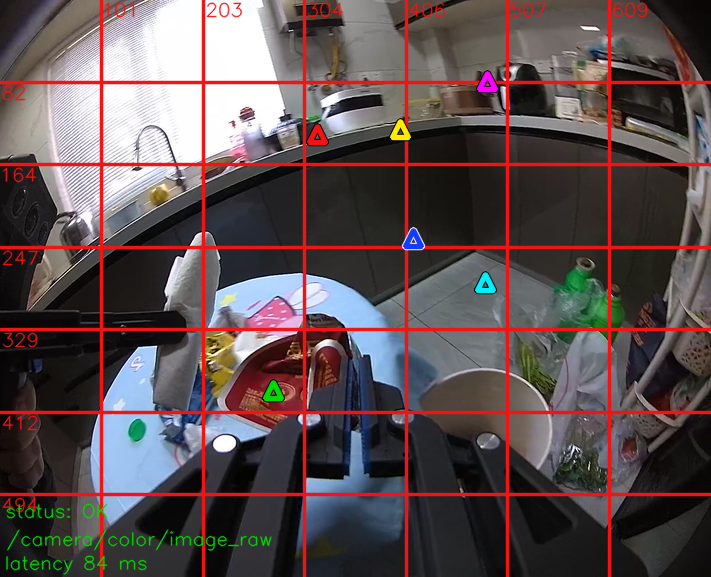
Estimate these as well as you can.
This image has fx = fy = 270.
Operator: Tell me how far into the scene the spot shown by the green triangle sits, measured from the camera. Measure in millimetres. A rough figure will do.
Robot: About 142 mm
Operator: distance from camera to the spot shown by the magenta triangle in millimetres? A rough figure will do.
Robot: About 1262 mm
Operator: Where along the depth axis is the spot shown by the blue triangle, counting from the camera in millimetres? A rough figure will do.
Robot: About 1276 mm
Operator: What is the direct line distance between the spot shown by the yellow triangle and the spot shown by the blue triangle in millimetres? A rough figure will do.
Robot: About 519 mm
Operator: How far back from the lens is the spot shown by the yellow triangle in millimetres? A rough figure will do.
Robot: About 1001 mm
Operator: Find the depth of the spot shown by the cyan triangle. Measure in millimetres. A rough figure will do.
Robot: About 1283 mm
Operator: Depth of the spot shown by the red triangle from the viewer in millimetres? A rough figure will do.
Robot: About 1232 mm
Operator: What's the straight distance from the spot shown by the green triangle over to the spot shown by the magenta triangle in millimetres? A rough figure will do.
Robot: About 2090 mm
